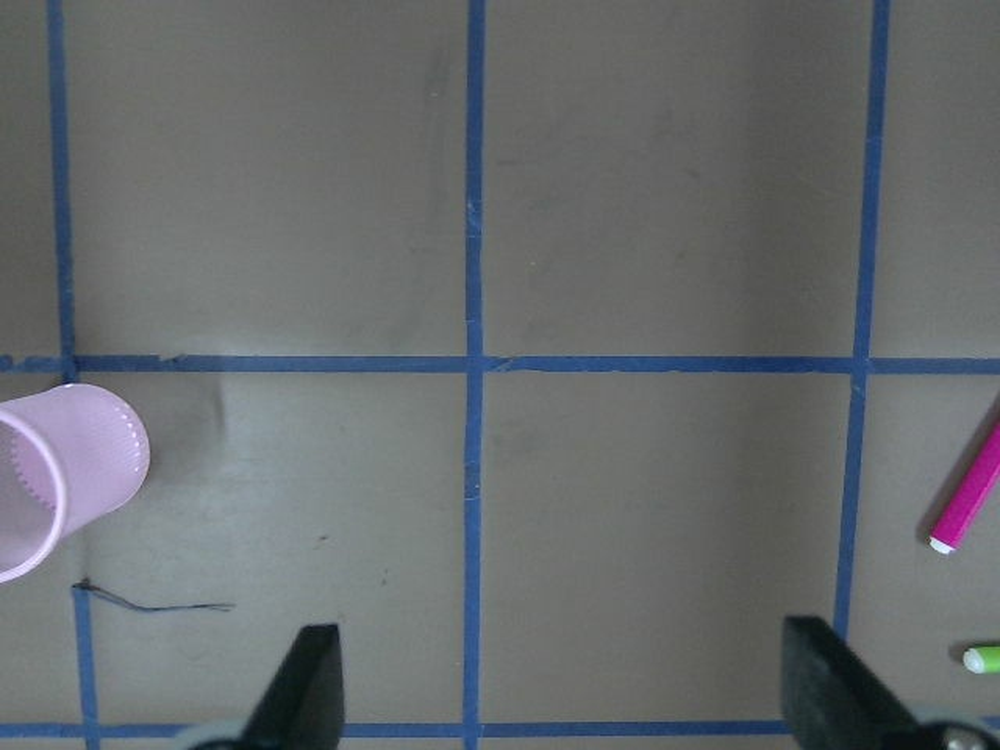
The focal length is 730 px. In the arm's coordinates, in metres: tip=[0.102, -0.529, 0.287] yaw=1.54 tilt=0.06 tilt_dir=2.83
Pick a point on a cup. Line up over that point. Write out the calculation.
Cup: pixel (74, 444)
Spot straight below the gripper: (516, 443)
Gap right in the image ≈ -0.231 m
Gap up in the image ≈ 0.015 m
Image right, in the arm's axes = (cos(yaw), sin(yaw)) = (cos(1.54), sin(1.54)) = (0.031, 1.000)
Image up, in the arm's axes = (-sin(yaw), cos(yaw)) = (-1.000, 0.031)
Move = gap right · image right + gap up · image up = -0.231 · (0.031, 1.000) + 0.015 · (-1.000, 0.031) = (-0.022, -0.231) m
Target = tip + move = (0.102, -0.529) + (-0.022, -0.231) = (0.080, -0.760) m
Length of the move = √((-0.022)² + (-0.231)²) = 0.232 m
Lined up to begin with (within 0.02 m)? 0.232 ≥ 0.02, so no
